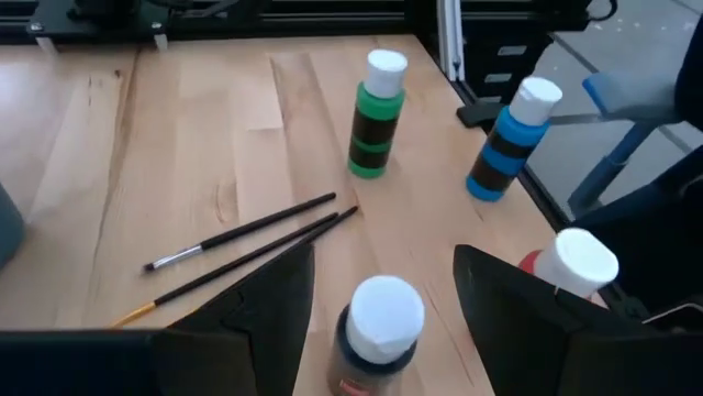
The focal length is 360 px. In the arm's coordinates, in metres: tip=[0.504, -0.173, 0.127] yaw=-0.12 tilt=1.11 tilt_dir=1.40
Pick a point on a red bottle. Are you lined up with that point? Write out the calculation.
Red bottle: at (571, 270)
Spot straight below the gripper: (374, 306)
Offset right in the image ≈ 0.085 m
Offset up in the image ≈ 0.021 m
Image right, in the arm's axes = (cos(yaw), sin(yaw)) = (cos(-0.12), sin(-0.12)) = (0.993, -0.120)
Image up, in the arm's axes = (-sin(yaw), cos(yaw)) = (0.120, 0.993)
Move = offset right × image right + offset up × image up = 0.085 × (0.993, -0.120) + 0.021 × (0.120, 0.993) = (0.087, 0.011) m
Goal = tip + move = (0.504, -0.173) + (0.087, 0.011) = (0.591, -0.162) m
Length of the move = √(0.087² + 0.011²) = 0.088 m
Lined up (within 0.02 m)? 0.088 ≥ 0.02, so no
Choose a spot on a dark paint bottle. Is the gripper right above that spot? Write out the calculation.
Dark paint bottle: at (377, 337)
Spot straight below the gripper: (374, 306)
Offset right in the image ≈ 0.000 m
Offset up in the image ≈ -0.010 m
Image right, in the arm's axes = (cos(yaw), sin(yaw)) = (cos(-0.12), sin(-0.12)) = (0.993, -0.120)
Image up, in the arm's axes = (-sin(yaw), cos(yaw)) = (0.120, 0.993)
Move = offset right × image right + offset up × image up = 0.000 × (0.993, -0.120) + (-0.010) × (0.120, 0.993) = (-0.001, -0.010) m
Goal = tip + move = (0.504, -0.173) + (-0.001, -0.010) = (0.503, -0.183) m
Length of the move = √((-0.001)² + (-0.010)²) = 0.010 m
Lined up (within 0.02 m)? 0.010 < 0.02, so yes
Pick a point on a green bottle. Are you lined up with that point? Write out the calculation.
Green bottle: at (375, 116)
Spot straight below the gripper: (374, 306)
Offset right in the image ≈ 0.008 m
Offset up in the image ≈ 0.156 m
Image right, in the arm's axes = (cos(yaw), sin(yaw)) = (cos(-0.12), sin(-0.12)) = (0.993, -0.120)
Image up, in the arm's axes = (-sin(yaw), cos(yaw)) = (0.120, 0.993)
Move = offset right × image right + offset up × image up = 0.008 × (0.993, -0.120) + 0.156 × (0.120, 0.993) = (0.027, 0.154) m
Goal = tip + move = (0.504, -0.173) + (0.027, 0.154) = (0.531, -0.019) m
Length of the move = √(0.027² + 0.154²) = 0.156 m
Lined up (within 0.02 m)? 0.156 ≥ 0.02, so no
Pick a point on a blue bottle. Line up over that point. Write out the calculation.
Blue bottle: at (508, 140)
Spot straight below the gripper: (374, 306)
Offset right in the image ≈ 0.104 m
Offset up in the image ≈ 0.145 m
Image right, in the arm's axes = (cos(yaw), sin(yaw)) = (cos(-0.12), sin(-0.12)) = (0.993, -0.120)
Image up, in the arm's axes = (-sin(yaw), cos(yaw)) = (0.120, 0.993)
Move = offset right × image right + offset up × image up = 0.104 × (0.993, -0.120) + 0.145 × (0.120, 0.993) = (0.121, 0.132) m
Goal = tip + move = (0.504, -0.173) + (0.121, 0.132) = (0.625, -0.041) m
Length of the move = √(0.121² + 0.132²) = 0.179 m
Lined up to begin with (within 0.02 m)? 0.179 ≥ 0.02, so no
